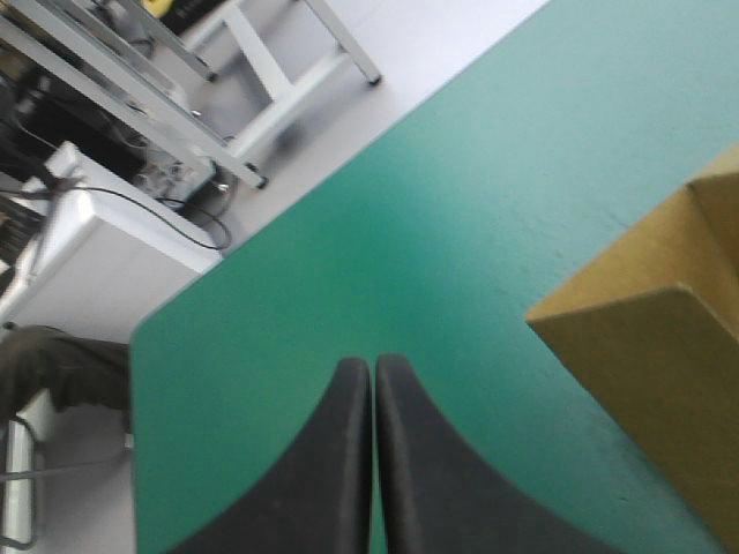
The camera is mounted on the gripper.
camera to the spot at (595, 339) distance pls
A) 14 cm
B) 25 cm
B
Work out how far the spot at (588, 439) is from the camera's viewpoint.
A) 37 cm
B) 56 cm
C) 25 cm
A
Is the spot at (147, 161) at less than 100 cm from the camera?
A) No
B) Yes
A
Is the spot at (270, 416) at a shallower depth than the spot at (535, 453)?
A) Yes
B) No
B
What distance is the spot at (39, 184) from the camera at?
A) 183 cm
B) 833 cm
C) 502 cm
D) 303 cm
A
